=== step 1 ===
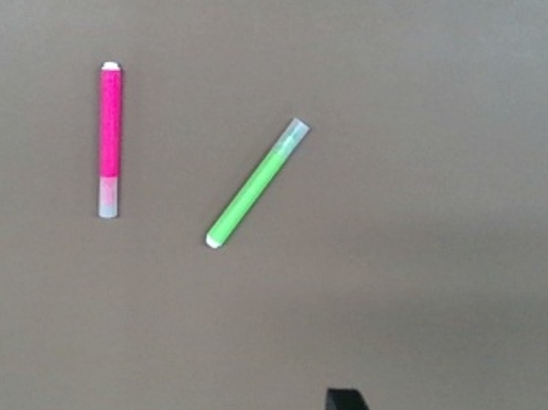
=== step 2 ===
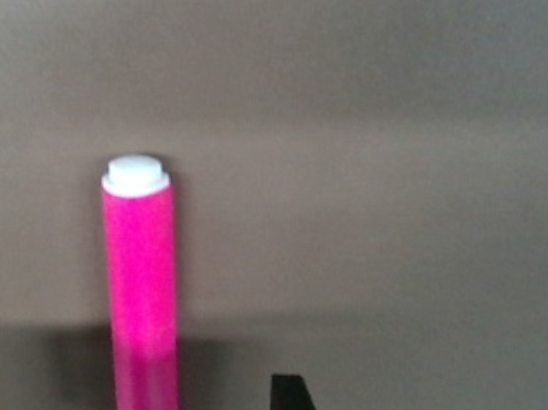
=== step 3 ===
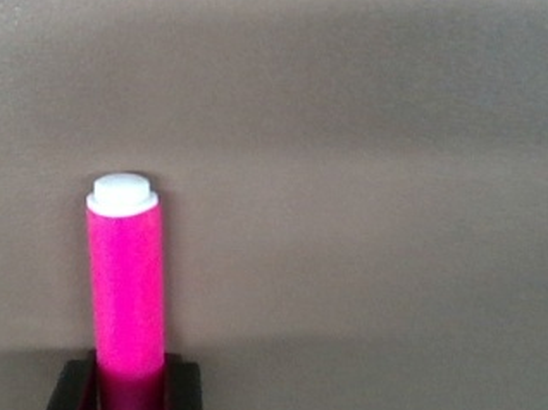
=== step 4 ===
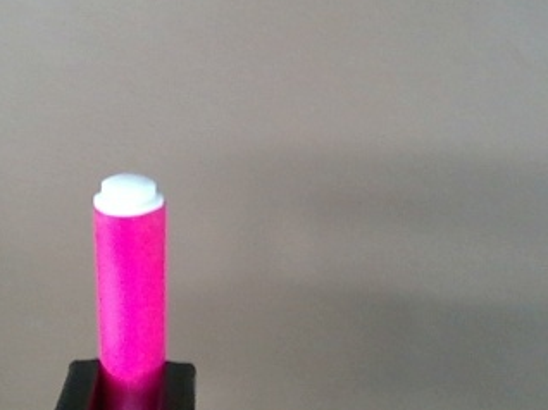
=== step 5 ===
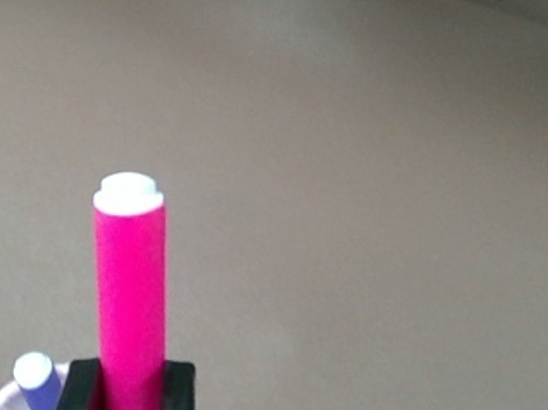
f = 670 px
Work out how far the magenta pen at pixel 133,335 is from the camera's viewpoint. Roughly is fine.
Approximately 138 mm.
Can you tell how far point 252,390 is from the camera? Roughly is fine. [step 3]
Depth: 167 mm.
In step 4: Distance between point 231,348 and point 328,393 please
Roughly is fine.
Roughly 53 mm.
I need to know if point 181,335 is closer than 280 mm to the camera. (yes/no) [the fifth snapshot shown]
no
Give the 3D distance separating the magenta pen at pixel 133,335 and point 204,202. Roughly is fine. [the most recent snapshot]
I get 270 mm.
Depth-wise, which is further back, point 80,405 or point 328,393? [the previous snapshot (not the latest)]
Looks like point 328,393.
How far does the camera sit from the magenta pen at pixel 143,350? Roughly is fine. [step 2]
Close to 158 mm.
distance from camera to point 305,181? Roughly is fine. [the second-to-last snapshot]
Its depth is about 317 mm.
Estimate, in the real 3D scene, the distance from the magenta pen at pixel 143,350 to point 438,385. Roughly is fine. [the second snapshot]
I'd say 79 mm.
